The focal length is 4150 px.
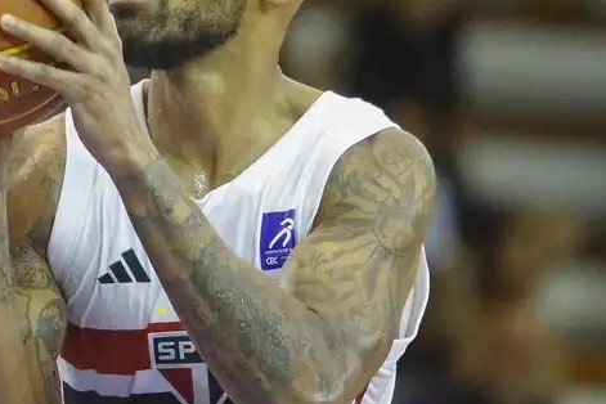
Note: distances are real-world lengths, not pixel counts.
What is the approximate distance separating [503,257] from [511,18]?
5.72m

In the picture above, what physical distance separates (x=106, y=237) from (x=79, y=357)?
21 centimetres

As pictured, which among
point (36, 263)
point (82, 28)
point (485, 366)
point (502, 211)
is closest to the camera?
point (82, 28)

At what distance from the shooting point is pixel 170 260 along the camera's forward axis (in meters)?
5.90

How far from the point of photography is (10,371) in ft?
21.2

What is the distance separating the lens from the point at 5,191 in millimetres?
6674

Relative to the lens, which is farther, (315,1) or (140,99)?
(315,1)

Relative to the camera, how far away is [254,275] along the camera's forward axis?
19.7 ft

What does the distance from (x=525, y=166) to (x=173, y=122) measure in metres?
13.3

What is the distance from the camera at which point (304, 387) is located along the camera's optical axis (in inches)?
234

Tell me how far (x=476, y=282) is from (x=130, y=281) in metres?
9.40

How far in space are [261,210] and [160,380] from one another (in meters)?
0.34

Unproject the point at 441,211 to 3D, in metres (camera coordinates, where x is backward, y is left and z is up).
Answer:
(-16.68, -0.56, -0.04)

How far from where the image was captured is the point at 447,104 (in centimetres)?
1787

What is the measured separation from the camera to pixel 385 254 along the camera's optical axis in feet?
21.3

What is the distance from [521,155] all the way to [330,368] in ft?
47.4

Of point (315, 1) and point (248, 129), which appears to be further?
point (315, 1)

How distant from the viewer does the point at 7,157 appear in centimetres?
642

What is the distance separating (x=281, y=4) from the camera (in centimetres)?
712

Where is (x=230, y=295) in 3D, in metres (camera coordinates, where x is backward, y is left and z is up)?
(-5.89, 0.10, -0.13)

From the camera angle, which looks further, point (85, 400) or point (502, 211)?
point (502, 211)

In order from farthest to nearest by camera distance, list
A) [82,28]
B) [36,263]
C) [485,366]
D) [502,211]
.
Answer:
[502,211], [485,366], [36,263], [82,28]

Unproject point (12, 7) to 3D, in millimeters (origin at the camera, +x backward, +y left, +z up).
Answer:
(-5789, 406, 272)
